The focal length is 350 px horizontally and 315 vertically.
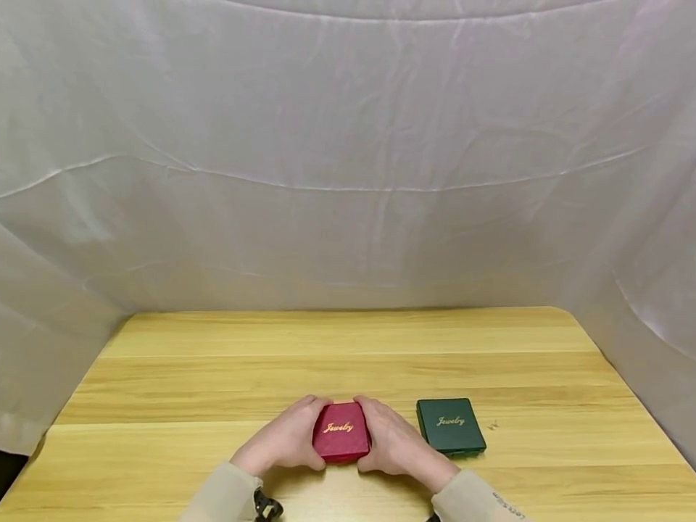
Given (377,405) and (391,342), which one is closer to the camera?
(377,405)

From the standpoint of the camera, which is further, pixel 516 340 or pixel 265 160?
pixel 516 340

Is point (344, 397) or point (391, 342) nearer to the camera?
point (344, 397)

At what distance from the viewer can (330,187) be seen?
20.47 inches

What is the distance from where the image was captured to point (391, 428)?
49.1 cm

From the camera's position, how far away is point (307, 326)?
764 mm

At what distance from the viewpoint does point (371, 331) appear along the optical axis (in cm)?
75.3

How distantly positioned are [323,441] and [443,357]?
0.304m

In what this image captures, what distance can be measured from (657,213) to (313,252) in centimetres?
56.1

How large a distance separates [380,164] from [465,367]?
0.465 metres

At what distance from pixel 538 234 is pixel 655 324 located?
236mm

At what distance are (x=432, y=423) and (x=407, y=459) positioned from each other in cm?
11.2

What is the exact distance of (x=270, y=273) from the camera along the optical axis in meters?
0.681

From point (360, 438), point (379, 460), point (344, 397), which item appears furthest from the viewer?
point (344, 397)

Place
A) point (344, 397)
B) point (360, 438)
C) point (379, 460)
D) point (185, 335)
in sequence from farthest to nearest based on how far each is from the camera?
point (185, 335) > point (344, 397) > point (360, 438) > point (379, 460)

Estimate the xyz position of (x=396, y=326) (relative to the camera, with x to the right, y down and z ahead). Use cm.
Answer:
(10.7, 16.1, 76.6)

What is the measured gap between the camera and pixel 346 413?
55.9 centimetres

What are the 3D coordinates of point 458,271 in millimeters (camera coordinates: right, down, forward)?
(223, 24, 701)

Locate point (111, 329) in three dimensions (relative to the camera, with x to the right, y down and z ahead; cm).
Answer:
(-48.8, 15.7, 70.6)

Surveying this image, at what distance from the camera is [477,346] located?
2.394ft

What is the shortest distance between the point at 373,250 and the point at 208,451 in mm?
450

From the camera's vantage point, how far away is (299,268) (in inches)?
26.47

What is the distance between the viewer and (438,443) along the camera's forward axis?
1.715 feet
